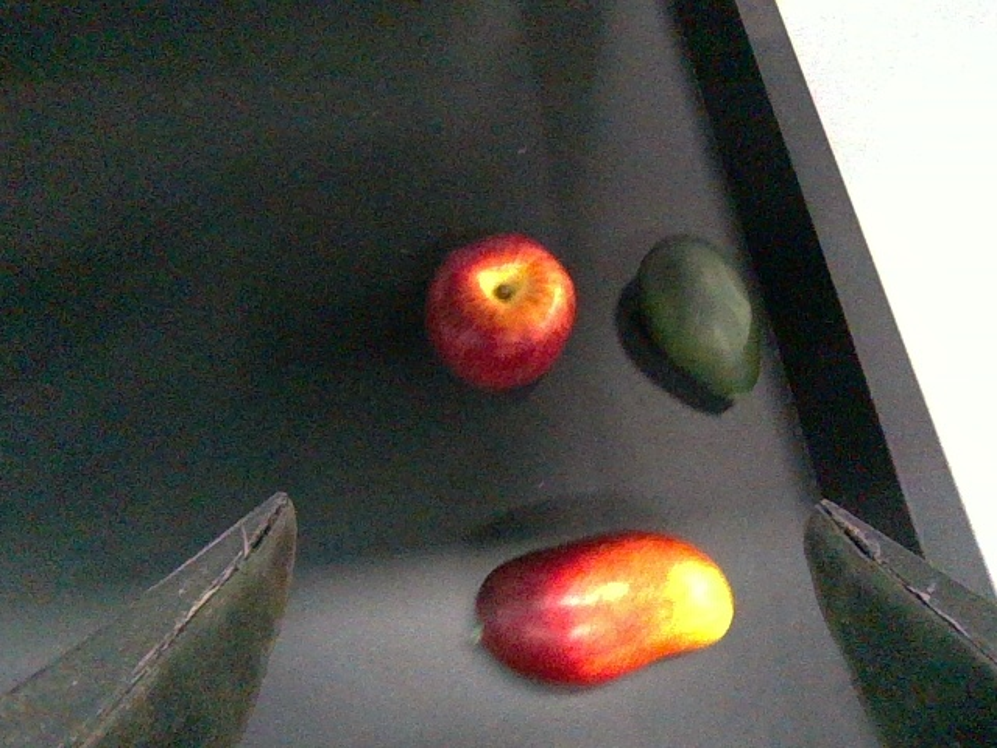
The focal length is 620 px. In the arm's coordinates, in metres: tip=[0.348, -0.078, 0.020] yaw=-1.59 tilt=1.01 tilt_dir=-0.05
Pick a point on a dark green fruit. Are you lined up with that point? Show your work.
Dark green fruit: pixel (700, 317)
Spot straight below the gripper: (490, 640)
Gap right in the image ≈ 0.109 m
Gap up in the image ≈ 0.160 m
Image right, in the arm's axes = (cos(yaw), sin(yaw)) = (cos(-1.59), sin(-1.59)) = (-0.019, -1.000)
Image up, in the arm's axes = (-sin(yaw), cos(yaw)) = (1.000, -0.019)
Move = gap right · image right + gap up · image up = 0.109 · (-0.019, -1.000) + 0.160 · (1.000, -0.019) = (0.158, -0.112) m
New position = tip + move = (0.348, -0.078) + (0.158, -0.112) = (0.506, -0.190) m
Length of the move = √(0.158² + (-0.112)²) = 0.194 m
Lined up (within 0.02 m)? 0.194 ≥ 0.02, so no
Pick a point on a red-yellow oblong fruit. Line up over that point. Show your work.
Red-yellow oblong fruit: pixel (606, 605)
Spot straight below the gripper: (490, 640)
Gap right in the image ≈ 0.051 m
Gap up in the image ≈ 0.013 m
Image right, in the arm's axes = (cos(yaw), sin(yaw)) = (cos(-1.59), sin(-1.59)) = (-0.019, -1.000)
Image up, in the arm's axes = (-sin(yaw), cos(yaw)) = (1.000, -0.019)
Move = gap right · image right + gap up · image up = 0.051 · (-0.019, -1.000) + 0.013 · (1.000, -0.019) = (0.012, -0.051) m
New position = tip + move = (0.348, -0.078) + (0.012, -0.051) = (0.360, -0.129) m
Length of the move = √(0.012² + (-0.051)²) = 0.052 m
Lined up already (within 0.02 m)? 0.052 ≥ 0.02, so no
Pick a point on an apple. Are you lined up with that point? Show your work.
Apple: pixel (499, 309)
Spot straight below the gripper: (490, 640)
Gap right in the image ≈ 0.000 m
Gap up in the image ≈ 0.149 m
Image right, in the arm's axes = (cos(yaw), sin(yaw)) = (cos(-1.59), sin(-1.59)) = (-0.019, -1.000)
Image up, in the arm's axes = (-sin(yaw), cos(yaw)) = (1.000, -0.019)
Move = gap right · image right + gap up · image up = 0.000 · (-0.019, -1.000) + 0.149 · (1.000, -0.019) = (0.149, -0.003) m
New position = tip + move = (0.348, -0.078) + (0.149, -0.003) = (0.497, -0.081) m
Length of the move = √(0.149² + (-0.003)²) = 0.149 m
Lined up (within 0.02 m)? 0.149 ≥ 0.02, so no
